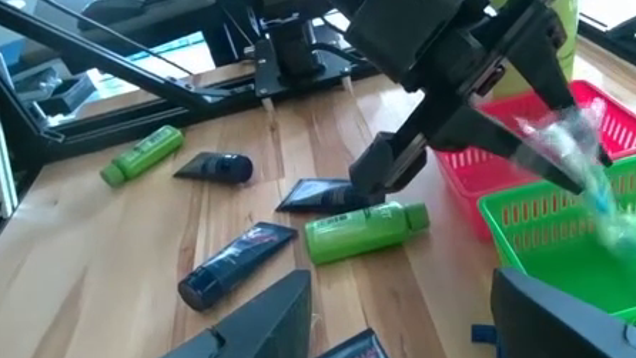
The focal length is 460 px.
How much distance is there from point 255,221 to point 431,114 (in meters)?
0.234

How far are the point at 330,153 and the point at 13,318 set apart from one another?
315mm

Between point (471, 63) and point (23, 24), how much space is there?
52.1 centimetres

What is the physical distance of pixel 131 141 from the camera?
0.627 metres

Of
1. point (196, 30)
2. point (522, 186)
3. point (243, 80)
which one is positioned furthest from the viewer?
point (196, 30)

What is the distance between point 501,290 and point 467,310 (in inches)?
8.48

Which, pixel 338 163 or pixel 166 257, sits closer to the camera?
pixel 166 257

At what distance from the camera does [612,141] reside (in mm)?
349

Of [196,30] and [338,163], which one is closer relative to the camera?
[338,163]

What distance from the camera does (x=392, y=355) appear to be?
0.281 metres

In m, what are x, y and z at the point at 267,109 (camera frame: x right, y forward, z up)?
(-0.062, 0.602, 0.088)

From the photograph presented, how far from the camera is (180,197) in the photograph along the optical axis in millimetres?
493

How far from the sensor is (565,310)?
0.247 ft

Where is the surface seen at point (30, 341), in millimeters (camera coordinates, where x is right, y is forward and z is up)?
(-223, 377, -127)

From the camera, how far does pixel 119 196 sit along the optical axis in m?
0.526

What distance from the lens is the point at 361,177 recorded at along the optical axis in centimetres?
26.0

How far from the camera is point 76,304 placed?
399 millimetres

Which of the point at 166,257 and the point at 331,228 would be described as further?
the point at 166,257

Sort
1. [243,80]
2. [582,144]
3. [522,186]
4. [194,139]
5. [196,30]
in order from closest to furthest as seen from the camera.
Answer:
[582,144], [522,186], [194,139], [243,80], [196,30]

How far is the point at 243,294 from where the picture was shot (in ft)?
1.173

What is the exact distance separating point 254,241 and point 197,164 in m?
0.163

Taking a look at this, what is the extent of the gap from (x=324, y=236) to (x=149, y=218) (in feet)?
0.684

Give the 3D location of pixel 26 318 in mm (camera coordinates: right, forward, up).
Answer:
(-239, 400, -116)
